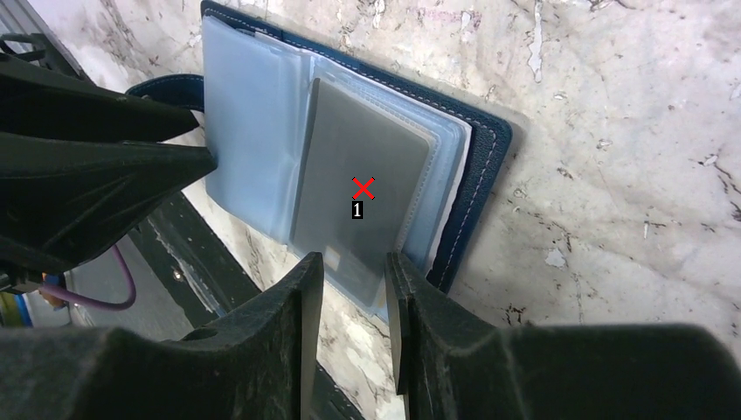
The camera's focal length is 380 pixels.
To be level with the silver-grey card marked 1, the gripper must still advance 2.1 centimeters.
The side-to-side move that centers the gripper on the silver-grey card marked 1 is 0.3 centimeters right.
